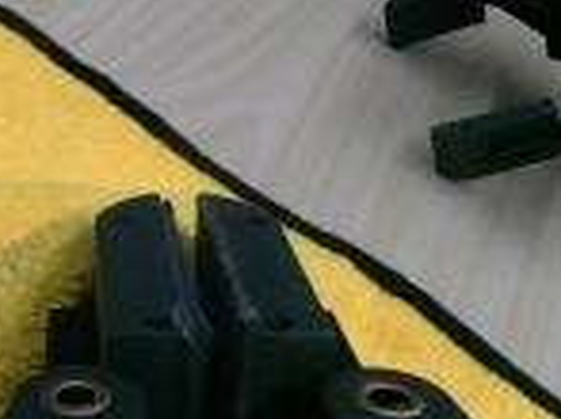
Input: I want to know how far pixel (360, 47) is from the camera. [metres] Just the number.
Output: 0.363
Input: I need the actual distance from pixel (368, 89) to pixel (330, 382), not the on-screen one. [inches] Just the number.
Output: 10.7
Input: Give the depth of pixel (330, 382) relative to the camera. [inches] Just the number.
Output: 3.1
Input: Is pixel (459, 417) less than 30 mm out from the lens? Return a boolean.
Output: False
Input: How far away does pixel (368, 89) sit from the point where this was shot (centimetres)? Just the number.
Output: 34.1
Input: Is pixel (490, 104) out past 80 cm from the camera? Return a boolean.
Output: False
